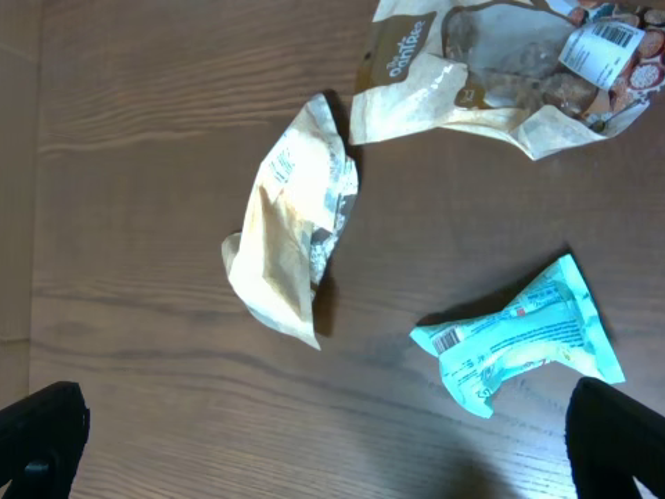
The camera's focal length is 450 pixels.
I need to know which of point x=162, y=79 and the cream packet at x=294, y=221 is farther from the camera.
The more distant is point x=162, y=79.
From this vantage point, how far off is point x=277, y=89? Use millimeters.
About 441 millimeters.
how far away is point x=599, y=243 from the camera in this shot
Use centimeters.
Close to 33.4 centimeters.
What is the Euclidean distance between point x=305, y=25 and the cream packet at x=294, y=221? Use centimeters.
About 19.4 centimeters, straight-line.
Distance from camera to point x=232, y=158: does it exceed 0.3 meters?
yes
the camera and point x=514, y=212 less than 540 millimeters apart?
yes
